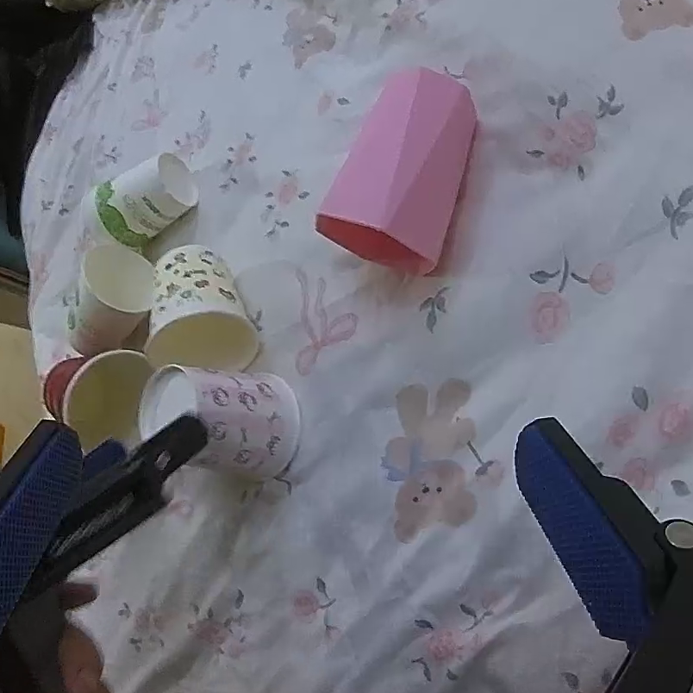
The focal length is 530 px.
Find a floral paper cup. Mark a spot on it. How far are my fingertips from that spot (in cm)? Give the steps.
Where the fingertips would meet: at (302, 419), depth ≈ 12.9 cm
Floral paper cup: at (249, 414), depth ≈ 27.8 cm
Ahead = object depth − fingertip depth = 27.8 − 12.9 = 14.9 cm
Right of the fingertips ≈ -2.7 cm
Down from the fingertips ≈ 3.9 cm
Straight-line distance = √(ahead² + right² + down²) = √(14.9² + (-2.7)² + 3.9²) = 15.6 cm
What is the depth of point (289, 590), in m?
0.261
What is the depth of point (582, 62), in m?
0.225
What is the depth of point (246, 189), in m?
0.397
